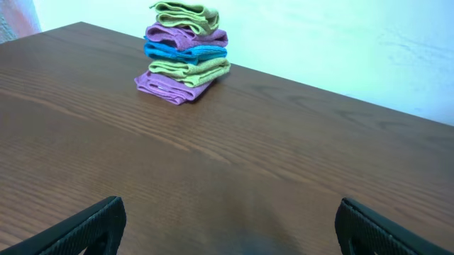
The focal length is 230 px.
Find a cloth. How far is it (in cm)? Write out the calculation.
Pixel: (189, 74)
Opposite edges: (189, 63), (190, 86)
Size in the image = sqrt((190 - 189)**2 + (86 - 63)**2) = 23 px
Actual size ~ 4.0 cm
Depth = focal length * actual size / size in the image = 230 * 4.0 / 23 = 40.0 cm
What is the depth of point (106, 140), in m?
0.320
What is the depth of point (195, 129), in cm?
37.4
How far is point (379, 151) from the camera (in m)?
0.428
